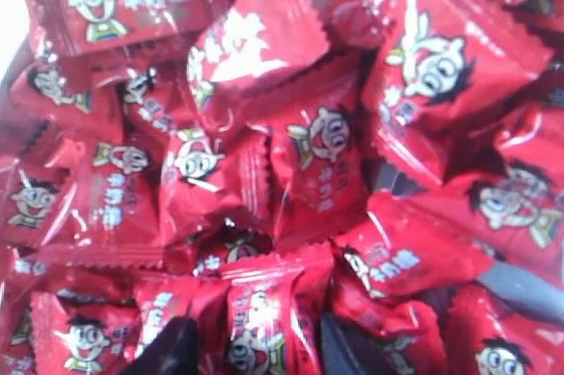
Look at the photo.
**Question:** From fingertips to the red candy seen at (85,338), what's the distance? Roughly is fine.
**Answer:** 0.05 meters.

